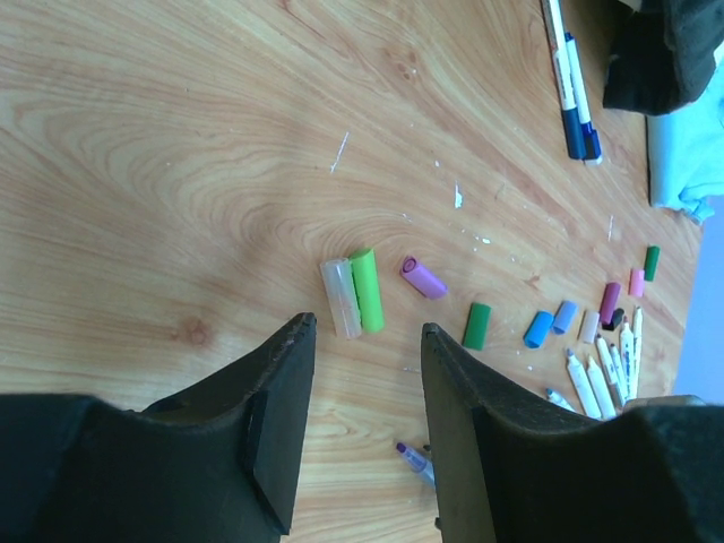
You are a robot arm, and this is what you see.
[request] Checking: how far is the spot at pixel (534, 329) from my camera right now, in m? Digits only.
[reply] 0.344
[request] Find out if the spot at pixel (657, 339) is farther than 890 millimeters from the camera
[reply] No
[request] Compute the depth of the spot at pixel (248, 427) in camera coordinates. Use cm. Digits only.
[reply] 7.2
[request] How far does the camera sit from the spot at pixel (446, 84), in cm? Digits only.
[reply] 25.6
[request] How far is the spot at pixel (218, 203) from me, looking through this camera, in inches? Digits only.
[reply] 6.8
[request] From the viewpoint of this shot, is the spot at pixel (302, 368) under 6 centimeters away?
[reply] No
